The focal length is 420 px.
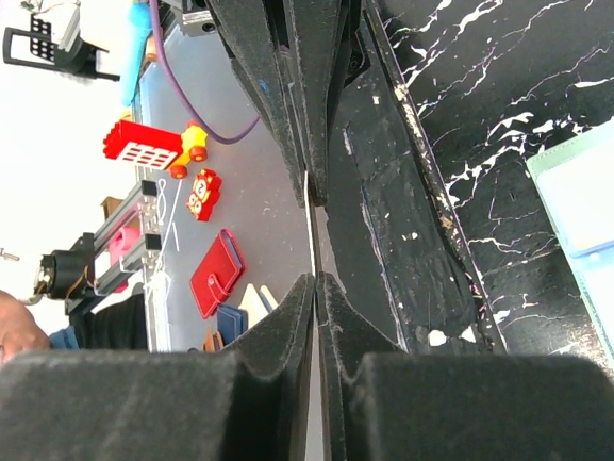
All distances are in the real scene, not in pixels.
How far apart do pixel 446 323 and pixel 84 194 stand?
96.71 inches

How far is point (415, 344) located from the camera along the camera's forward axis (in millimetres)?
362

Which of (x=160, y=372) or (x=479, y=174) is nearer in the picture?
(x=160, y=372)

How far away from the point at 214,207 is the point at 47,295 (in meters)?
0.535

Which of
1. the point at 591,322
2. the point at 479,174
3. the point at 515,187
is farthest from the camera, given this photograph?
the point at 479,174

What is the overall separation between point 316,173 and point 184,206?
0.574 meters

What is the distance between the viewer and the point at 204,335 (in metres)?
0.602

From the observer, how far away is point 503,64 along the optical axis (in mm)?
328

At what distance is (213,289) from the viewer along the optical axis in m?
0.572

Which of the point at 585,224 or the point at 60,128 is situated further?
the point at 60,128

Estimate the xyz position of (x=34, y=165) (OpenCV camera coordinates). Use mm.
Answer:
(-1455, -347, 2250)

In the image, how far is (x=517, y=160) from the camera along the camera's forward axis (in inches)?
12.31

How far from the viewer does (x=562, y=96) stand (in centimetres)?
29.3

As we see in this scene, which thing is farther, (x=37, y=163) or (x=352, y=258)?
(x=37, y=163)

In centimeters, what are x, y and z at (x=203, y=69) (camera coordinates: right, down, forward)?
(-17.1, -26.8, 69.6)

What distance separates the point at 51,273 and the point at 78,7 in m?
0.730

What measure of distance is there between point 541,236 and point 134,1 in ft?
2.706

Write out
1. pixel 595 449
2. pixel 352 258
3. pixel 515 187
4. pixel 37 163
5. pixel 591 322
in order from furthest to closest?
pixel 37 163
pixel 352 258
pixel 515 187
pixel 591 322
pixel 595 449

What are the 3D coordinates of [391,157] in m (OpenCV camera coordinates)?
(0.082, -0.071, 0.402)

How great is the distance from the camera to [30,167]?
2.239 m

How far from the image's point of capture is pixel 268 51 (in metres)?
0.136

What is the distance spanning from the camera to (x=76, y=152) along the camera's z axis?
237.5 centimetres

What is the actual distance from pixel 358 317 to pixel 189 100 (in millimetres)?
697
